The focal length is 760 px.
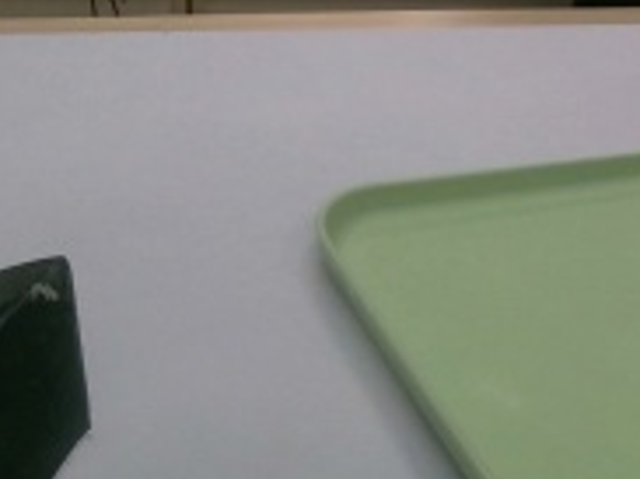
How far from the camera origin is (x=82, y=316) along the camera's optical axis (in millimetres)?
245

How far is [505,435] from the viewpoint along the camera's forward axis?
0.690 ft

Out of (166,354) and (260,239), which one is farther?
(260,239)

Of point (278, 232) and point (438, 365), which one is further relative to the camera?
point (278, 232)

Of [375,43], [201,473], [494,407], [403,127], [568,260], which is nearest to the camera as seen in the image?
[201,473]

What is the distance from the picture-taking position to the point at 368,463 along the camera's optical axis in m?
0.20

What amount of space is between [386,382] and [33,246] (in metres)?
0.14

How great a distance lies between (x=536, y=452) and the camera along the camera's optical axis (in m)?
0.21

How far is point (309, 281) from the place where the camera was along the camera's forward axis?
268mm

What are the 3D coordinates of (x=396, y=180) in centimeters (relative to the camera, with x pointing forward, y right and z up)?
(30.5, 3.1, 2.4)

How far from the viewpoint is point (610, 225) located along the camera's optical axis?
308mm

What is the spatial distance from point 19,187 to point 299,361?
0.481ft

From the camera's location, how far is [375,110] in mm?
394

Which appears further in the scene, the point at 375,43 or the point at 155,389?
the point at 375,43

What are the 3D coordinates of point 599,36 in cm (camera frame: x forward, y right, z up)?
(53.8, 20.3, 14.7)

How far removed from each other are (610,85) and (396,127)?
0.17 m

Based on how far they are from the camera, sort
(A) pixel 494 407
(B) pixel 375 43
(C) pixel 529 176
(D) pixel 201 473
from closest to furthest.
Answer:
(D) pixel 201 473, (A) pixel 494 407, (C) pixel 529 176, (B) pixel 375 43

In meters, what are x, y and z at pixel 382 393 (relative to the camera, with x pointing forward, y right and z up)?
(0.225, 0.019, -0.046)

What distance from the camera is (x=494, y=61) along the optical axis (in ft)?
1.55

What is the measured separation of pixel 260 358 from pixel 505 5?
1.72 metres

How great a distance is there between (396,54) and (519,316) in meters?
0.25

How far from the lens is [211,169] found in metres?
0.33

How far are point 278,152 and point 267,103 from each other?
0.05 meters
